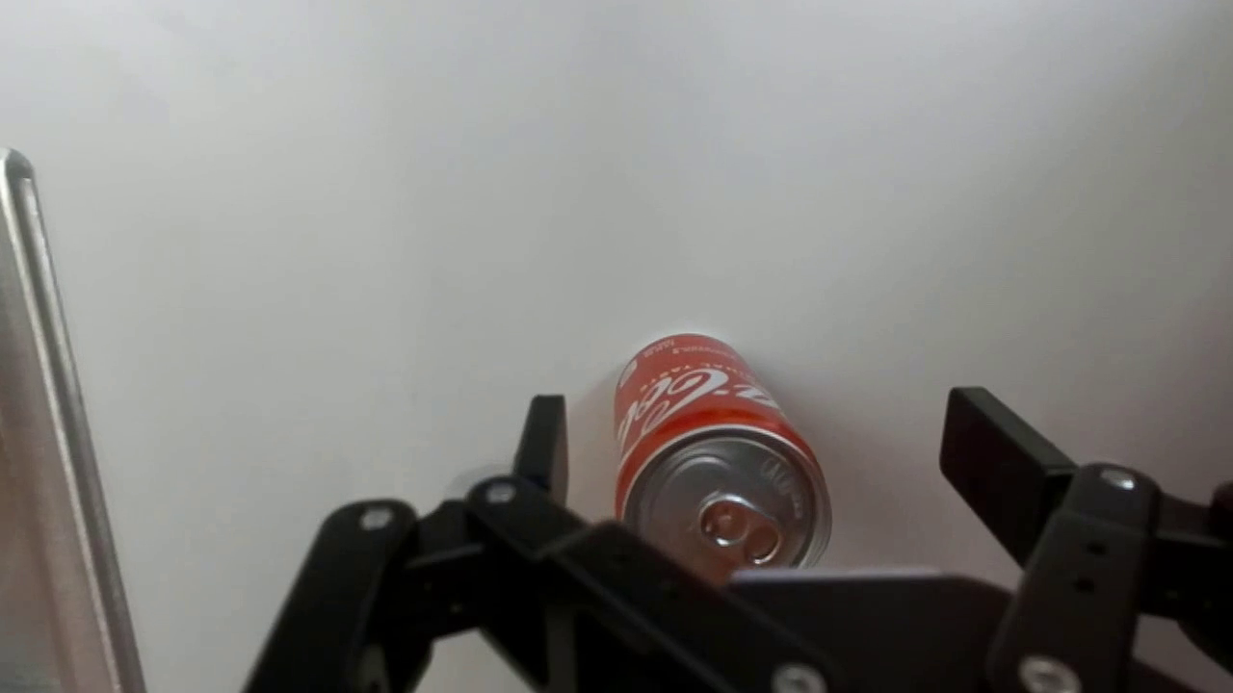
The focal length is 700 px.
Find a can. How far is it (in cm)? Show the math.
Position in the image: (721, 484)
Edge pixels: (617, 473), (802, 438)
Size in pixels = √((802 - 617)² + (473 - 438)²) = 188 px
True size ≈ 4.9 cm
Distance = focal length × true size / size in pixels = 700 × 4.9 / 188 = 18.2 cm
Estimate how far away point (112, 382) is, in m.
0.272
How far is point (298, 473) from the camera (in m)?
0.283
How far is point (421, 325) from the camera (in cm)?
27.2
